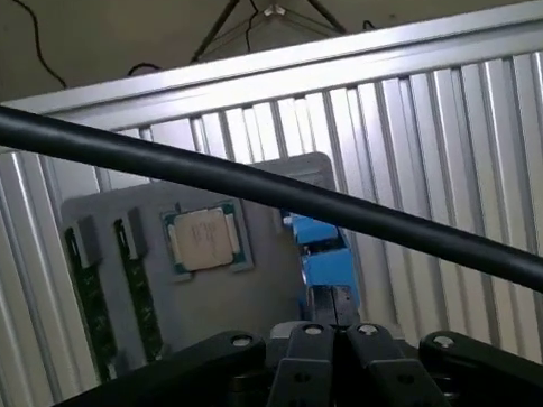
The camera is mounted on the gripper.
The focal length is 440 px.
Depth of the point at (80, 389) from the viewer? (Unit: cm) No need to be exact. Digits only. 36
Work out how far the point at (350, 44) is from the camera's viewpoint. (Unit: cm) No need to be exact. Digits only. 32
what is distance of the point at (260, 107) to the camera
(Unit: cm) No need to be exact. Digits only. 33
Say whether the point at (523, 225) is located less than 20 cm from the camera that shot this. no
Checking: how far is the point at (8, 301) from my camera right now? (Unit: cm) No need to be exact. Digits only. 36
